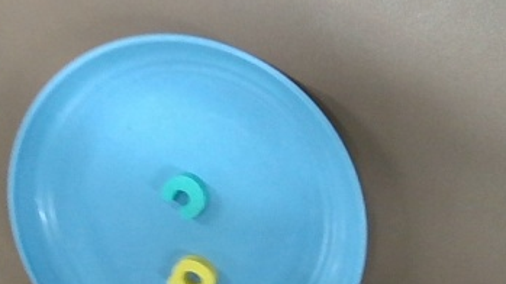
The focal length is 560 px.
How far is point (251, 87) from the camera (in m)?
0.280
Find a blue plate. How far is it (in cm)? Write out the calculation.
Pixel: (147, 110)
Endpoints: (12, 155), (364, 260)
Size in pixels = sqrt((364 - 12)^2 + (260 - 155)^2) = 367 px
True size ≈ 19.4 cm
Distance from the camera = focal length * true size / size in pixels = 560 * 19.4 / 367 = 29.6 cm
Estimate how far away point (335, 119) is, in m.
0.282
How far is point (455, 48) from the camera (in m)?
0.257
